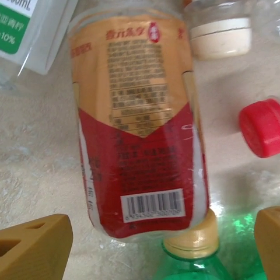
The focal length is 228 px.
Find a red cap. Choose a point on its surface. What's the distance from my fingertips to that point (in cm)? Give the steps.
Where the fingertips would meet: at (161, 221), depth ≈ 9.4 cm
Red cap: at (266, 127), depth ≈ 11.9 cm
Forward = object depth - fingertip depth = 11.9 - 9.4 = 2.5 cm
Right of the fingertips ≈ 5.6 cm
Down from the fingertips ≈ -4.0 cm
Straight-line distance = √(forward² + right² + down²) = √(2.5² + 5.6² + (-4.0)²) = 7.3 cm
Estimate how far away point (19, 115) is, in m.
0.138
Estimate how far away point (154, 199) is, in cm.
9.1
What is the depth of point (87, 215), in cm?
15.2
